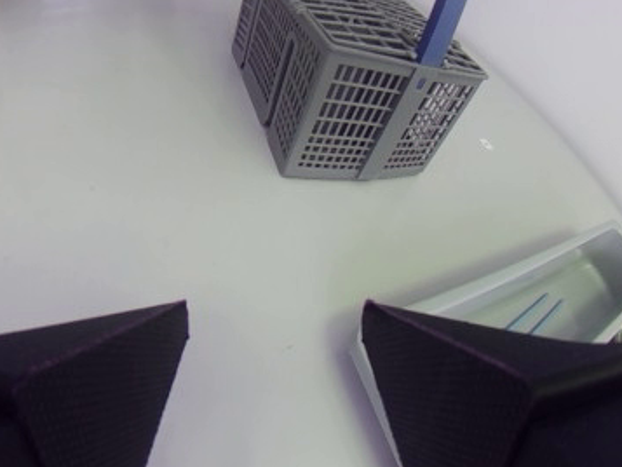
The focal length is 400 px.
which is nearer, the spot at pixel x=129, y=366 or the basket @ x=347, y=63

spot at pixel x=129, y=366

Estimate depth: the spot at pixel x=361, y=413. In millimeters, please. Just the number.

211

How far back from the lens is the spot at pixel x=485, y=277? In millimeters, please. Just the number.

243

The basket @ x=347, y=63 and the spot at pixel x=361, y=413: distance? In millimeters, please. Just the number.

211

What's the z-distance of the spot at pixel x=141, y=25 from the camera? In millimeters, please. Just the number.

397

